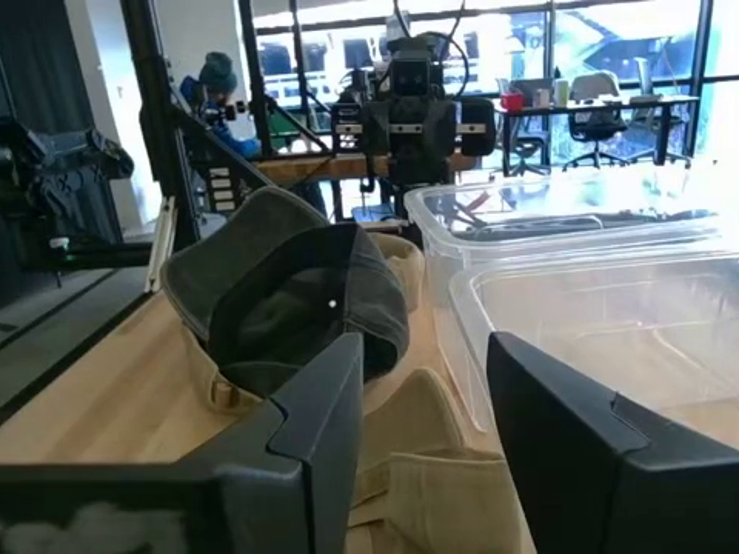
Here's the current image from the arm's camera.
Along the optical axis, the point at column 719, row 91 is offset behind the point at column 356, row 350 by 3.83 m.
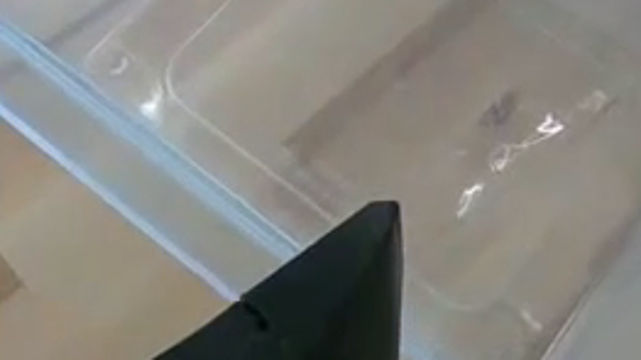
Along the optical axis, the point at column 510, row 155 is offset behind the point at column 355, row 346 by 0.21 m.
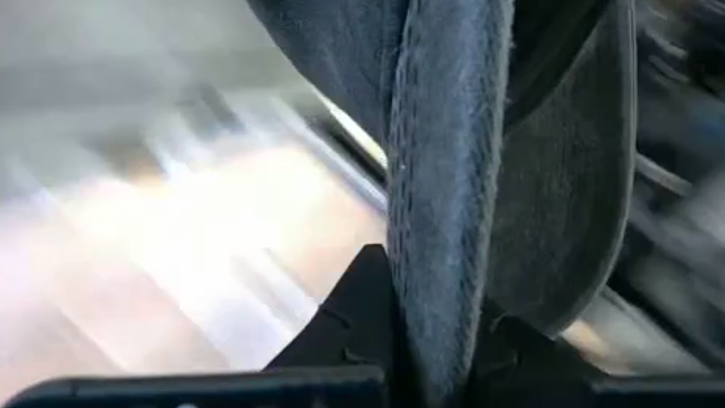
Along the optical axis, the point at column 225, row 150 is offset behind the point at column 460, row 396 by 0.61 m.
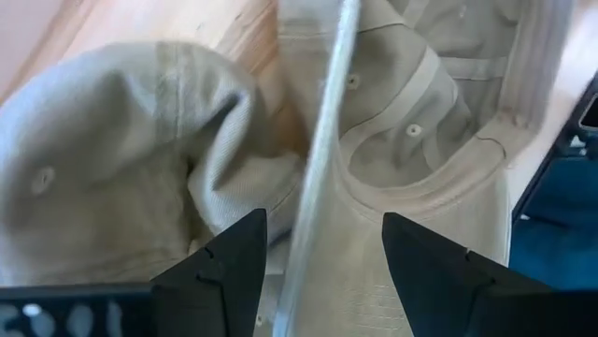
Along the optical axis, the point at column 247, row 67 is offset behind the point at column 573, row 323 by 0.11 m.
